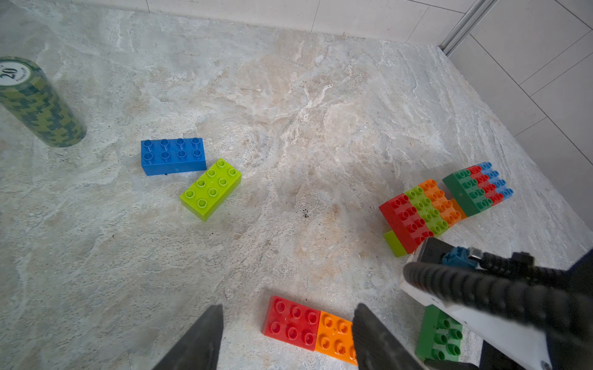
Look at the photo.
Question: If someone viewed this photo upside down, would the glossy orange brick located at (334, 344) look higher than the blue brick located at (174, 156) to them?
1. no 2. yes
Answer: 2. yes

Question: If this image were rotated a full 360 degrees, on which side of the blue brick located at (174, 156) would the glossy orange brick located at (334, 344) be, left or right?
1. right 2. left
Answer: 1. right

Question: To drag a selection box from the center of the glossy orange brick located at (334, 344) to the center of the lime brick located at (208, 191) in top-origin pixel coordinates, would the y displacement be negative or positive?
1. positive 2. negative
Answer: 2. negative

Question: Starting at the blue brick located at (174, 156) in the picture, which horizontal direction leads away from the glossy orange brick located at (334, 344), right or left?
1. left 2. right
Answer: 1. left

